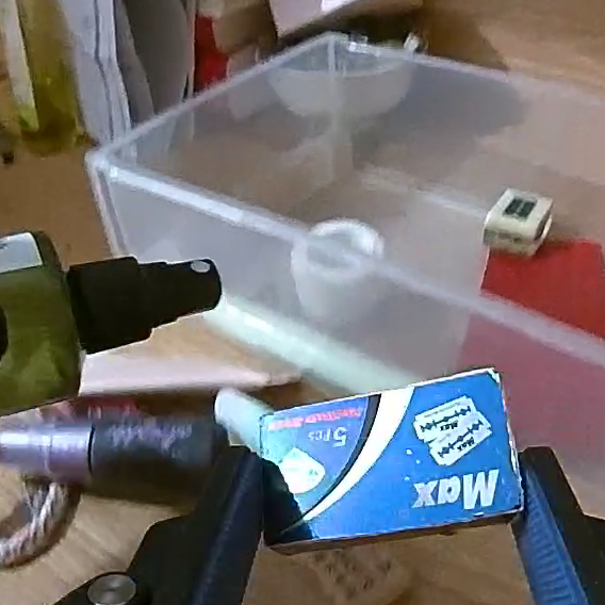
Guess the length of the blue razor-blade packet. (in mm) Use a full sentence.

In real life, the blue razor-blade packet is about 44mm long.

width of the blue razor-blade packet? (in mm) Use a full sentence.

The estimated width of the blue razor-blade packet is 27mm.

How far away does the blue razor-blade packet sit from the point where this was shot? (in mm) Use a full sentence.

In camera coordinates, the blue razor-blade packet has a depth of 113mm.

